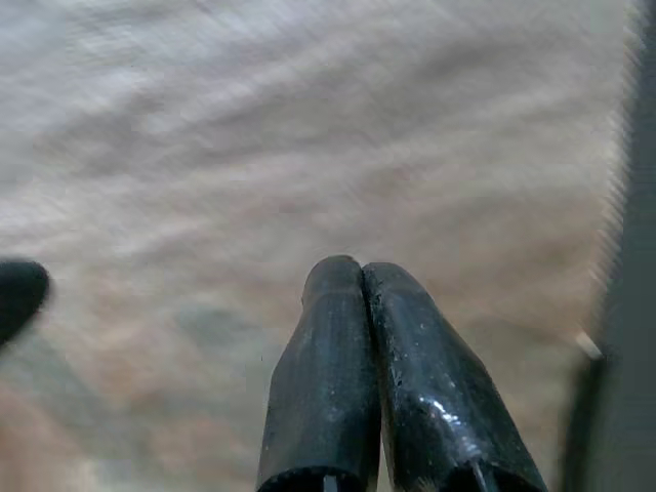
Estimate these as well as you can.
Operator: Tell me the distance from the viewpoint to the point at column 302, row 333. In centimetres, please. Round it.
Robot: About 7 cm from the camera.
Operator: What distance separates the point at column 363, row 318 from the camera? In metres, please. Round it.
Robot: Close to 0.07 m.
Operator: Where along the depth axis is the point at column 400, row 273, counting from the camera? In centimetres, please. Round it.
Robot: 9 cm.
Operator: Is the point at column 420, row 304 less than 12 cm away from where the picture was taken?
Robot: Yes
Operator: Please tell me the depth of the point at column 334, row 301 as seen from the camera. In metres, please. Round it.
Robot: The point at column 334, row 301 sits about 0.07 m away.
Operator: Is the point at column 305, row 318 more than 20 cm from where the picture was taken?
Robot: No
